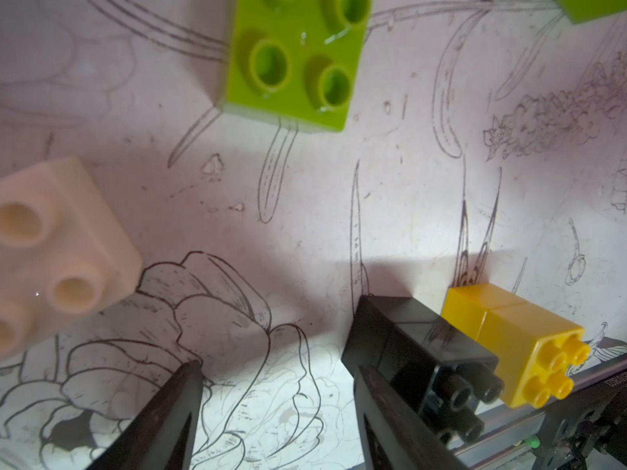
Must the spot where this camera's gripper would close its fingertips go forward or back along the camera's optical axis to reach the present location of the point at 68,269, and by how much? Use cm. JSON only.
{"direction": "back", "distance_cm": 4.6}

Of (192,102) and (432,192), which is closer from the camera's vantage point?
(192,102)

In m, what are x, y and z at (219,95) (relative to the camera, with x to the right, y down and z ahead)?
(-0.027, -0.037, 0.071)

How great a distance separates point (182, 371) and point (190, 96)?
0.261 feet

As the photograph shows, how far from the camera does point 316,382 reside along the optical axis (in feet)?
0.40

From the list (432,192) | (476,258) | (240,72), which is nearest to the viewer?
(240,72)

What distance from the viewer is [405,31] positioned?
0.09 meters

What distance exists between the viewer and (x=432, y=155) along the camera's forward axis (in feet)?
0.37

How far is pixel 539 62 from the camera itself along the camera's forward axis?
12.5 cm

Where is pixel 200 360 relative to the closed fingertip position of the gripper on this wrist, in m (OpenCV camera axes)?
(-0.030, -0.006, -0.002)

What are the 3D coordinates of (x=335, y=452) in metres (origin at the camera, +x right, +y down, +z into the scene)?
(0.011, 0.108, 0.144)

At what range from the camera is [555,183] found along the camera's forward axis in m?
0.16

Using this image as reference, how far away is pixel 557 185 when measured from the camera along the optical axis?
0.16m

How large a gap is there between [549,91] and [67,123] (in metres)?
0.19

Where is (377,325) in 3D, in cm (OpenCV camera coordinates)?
(2.4, 3.3, 10.8)

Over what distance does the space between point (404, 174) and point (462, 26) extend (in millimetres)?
52

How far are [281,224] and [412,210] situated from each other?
59 mm

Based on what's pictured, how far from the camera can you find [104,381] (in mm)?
79

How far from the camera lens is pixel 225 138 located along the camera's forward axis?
75 mm

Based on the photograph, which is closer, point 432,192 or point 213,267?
point 213,267

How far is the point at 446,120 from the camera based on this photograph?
0.11 meters

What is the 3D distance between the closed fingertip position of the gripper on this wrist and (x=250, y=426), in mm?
37

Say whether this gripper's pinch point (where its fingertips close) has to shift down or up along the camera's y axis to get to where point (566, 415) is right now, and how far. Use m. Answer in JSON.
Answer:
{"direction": "down", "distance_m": 0.089}

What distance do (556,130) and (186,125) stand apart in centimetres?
17.0

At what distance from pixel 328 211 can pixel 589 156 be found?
0.16 metres

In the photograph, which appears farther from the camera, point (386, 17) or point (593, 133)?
point (593, 133)

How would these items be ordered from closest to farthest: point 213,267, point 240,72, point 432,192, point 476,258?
point 240,72
point 213,267
point 432,192
point 476,258
